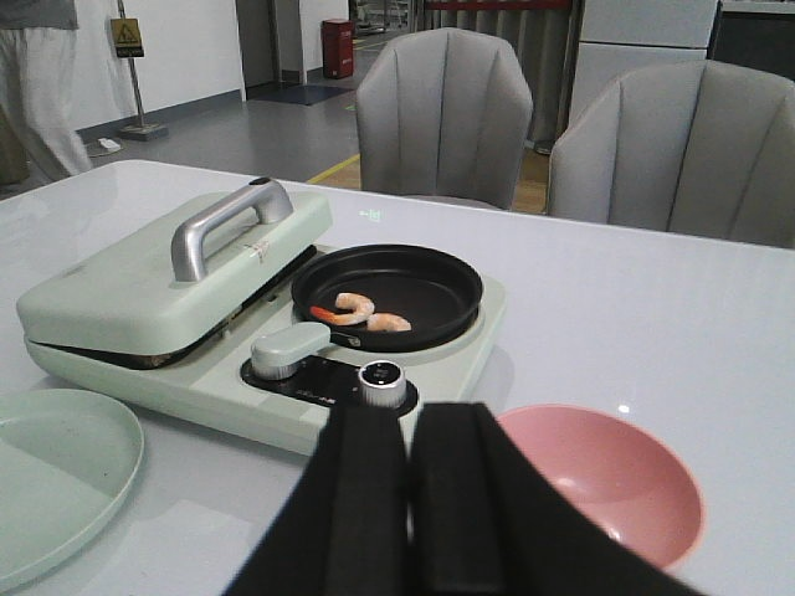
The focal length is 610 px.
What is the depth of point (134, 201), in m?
0.93
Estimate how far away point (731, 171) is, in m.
1.16
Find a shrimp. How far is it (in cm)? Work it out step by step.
Position in the image: (381, 322)
Edges: (367, 322), (409, 322)
Apparent span = 409 − 367 = 42 px
True span ≈ 3.4 cm
Depth = focal length × true span / apparent span = 610 × 3.4 / 42 = 49.4 cm
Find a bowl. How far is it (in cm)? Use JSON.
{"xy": [605, 465], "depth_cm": 39.6}
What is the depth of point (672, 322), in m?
0.63
